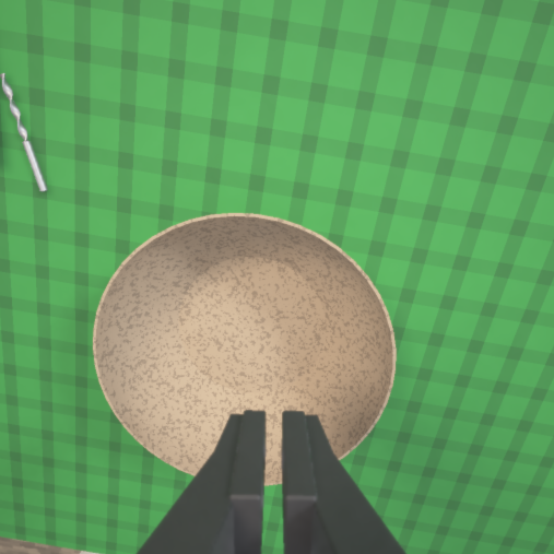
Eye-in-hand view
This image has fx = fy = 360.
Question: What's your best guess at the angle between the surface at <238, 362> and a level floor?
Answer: about 0 degrees

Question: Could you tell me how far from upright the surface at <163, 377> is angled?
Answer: about 40 degrees

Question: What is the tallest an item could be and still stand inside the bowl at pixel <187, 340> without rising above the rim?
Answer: about 5 cm

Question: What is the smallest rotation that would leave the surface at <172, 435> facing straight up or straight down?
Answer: about 68 degrees

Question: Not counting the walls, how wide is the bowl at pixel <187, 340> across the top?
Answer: about 15 cm

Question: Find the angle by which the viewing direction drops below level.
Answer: about 74 degrees

